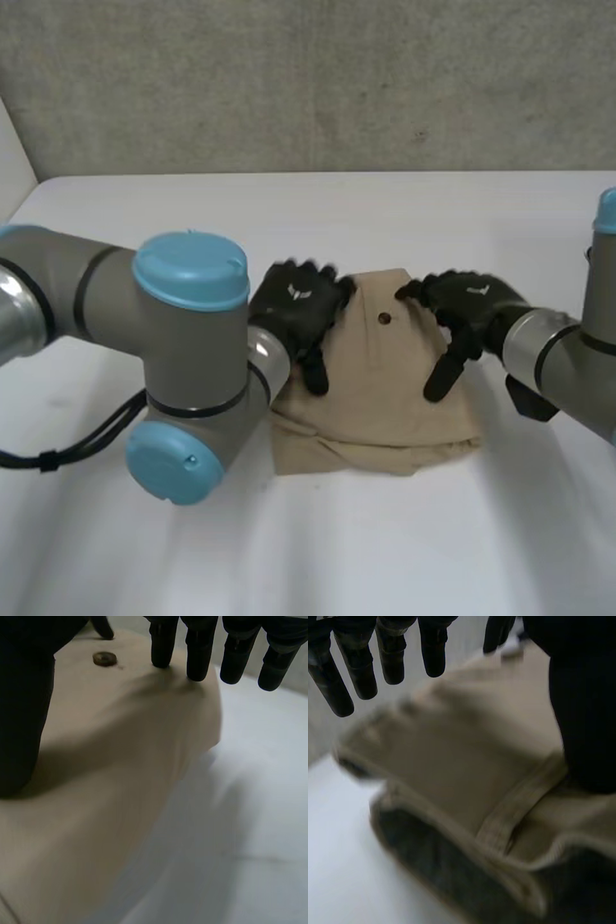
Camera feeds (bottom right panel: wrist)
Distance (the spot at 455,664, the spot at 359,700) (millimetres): 341
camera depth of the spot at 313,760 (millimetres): 556
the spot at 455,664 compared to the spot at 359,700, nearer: spot at 359,700
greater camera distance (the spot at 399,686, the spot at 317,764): spot at 399,686
